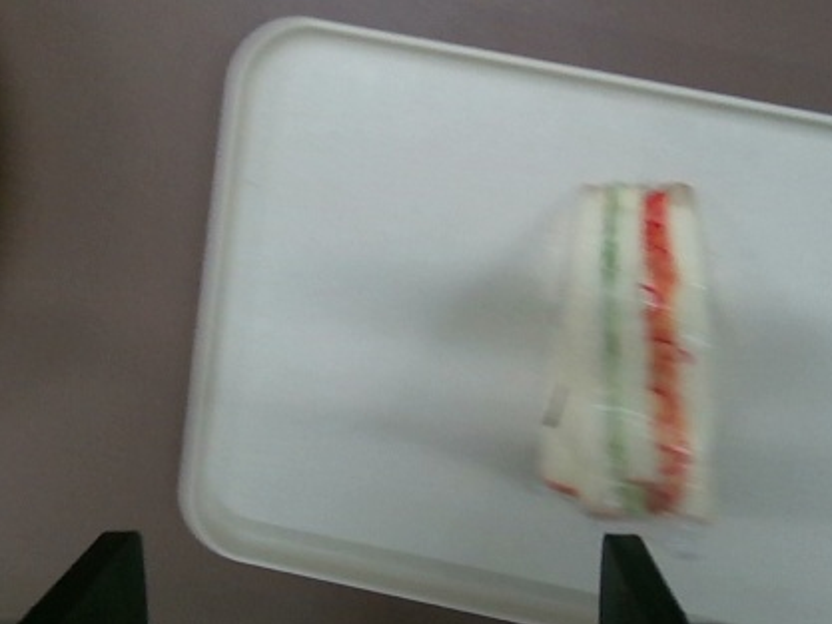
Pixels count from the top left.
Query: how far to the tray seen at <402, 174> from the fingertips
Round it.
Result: Approx. 9in
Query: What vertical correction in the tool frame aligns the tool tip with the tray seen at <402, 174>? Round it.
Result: Up 3in
